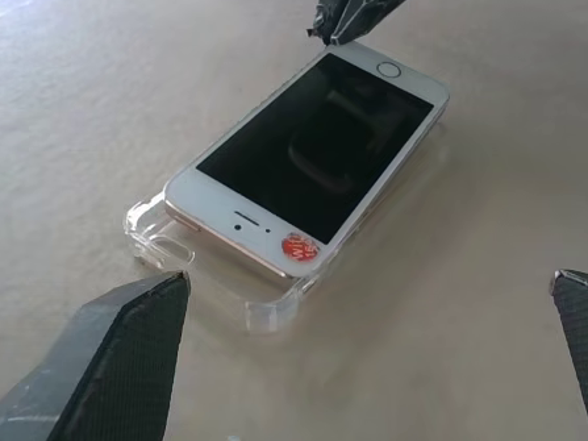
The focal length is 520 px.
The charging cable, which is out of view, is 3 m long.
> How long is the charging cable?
The charging cable is 3 m long.
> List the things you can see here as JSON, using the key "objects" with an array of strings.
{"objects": ["white phone", "clear phone case", "round red sticker", "dark gripper fingers", "pale surface"]}
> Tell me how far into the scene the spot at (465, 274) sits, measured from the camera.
Approx. 16.3 cm.
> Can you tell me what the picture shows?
A white phone partly out of its clear case lies on a pale surface, with dark gripper parts at the edges of the view.
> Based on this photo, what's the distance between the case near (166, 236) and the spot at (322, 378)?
Approx. 6.5 cm.
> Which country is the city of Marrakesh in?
Marrakesh is in Morocco.
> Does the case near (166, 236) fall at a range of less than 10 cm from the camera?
No.
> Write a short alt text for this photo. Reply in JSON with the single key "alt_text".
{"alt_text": "A white phone with a dark screen and a round red sticker, resting on a clear case on a plain pale surface."}
